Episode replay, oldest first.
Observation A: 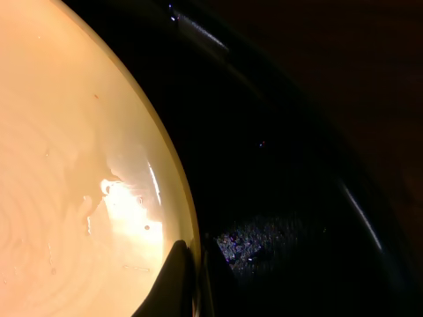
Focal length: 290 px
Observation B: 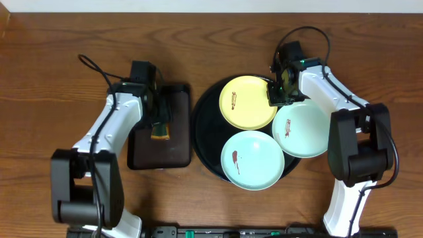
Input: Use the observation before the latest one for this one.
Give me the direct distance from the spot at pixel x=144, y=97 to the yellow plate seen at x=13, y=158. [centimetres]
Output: 5.3 centimetres
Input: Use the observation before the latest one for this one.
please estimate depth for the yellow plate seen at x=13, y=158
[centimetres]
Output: 9.7 centimetres
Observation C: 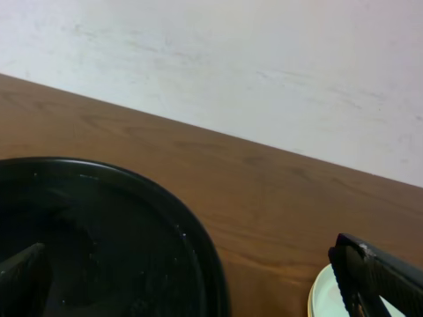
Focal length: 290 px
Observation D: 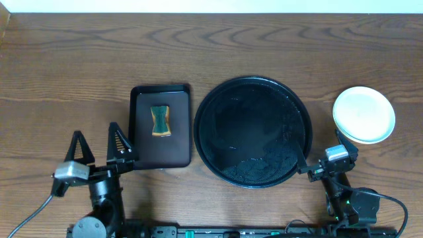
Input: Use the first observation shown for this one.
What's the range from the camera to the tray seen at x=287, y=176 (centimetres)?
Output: 9.6 centimetres
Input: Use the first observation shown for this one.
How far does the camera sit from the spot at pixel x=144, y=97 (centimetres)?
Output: 9.2 centimetres
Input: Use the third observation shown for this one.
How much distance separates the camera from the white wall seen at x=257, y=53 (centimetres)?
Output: 53.9 centimetres
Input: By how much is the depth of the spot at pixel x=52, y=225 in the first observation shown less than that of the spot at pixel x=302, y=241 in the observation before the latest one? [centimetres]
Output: 28.1 centimetres
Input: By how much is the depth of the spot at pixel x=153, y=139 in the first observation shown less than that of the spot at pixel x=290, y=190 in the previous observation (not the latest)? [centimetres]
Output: 39.3 centimetres
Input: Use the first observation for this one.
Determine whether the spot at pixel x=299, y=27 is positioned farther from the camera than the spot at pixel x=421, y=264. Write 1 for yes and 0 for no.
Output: 0
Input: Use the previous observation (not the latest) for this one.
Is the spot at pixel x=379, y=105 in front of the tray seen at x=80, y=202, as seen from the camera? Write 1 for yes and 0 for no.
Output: 0
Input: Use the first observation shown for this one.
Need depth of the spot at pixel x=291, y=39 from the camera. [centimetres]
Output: 8.8 centimetres
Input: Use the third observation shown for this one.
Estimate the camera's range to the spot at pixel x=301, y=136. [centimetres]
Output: 60.0 centimetres
